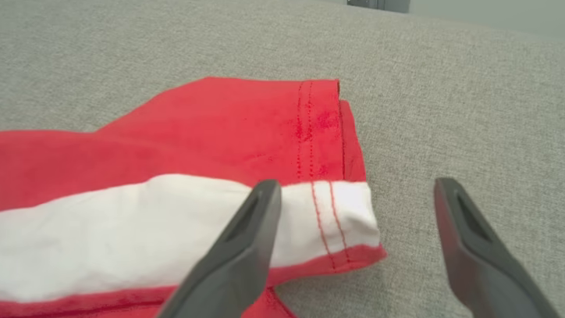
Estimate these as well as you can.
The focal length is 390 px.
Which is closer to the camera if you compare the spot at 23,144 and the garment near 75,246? the garment near 75,246
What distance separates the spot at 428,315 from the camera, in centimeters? 14.9 centimeters
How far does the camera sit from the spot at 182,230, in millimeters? 129 millimeters
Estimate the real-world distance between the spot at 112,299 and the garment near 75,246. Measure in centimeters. 2.2 centimeters
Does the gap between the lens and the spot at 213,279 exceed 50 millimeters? yes
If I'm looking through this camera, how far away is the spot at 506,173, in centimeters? 18.6 centimeters
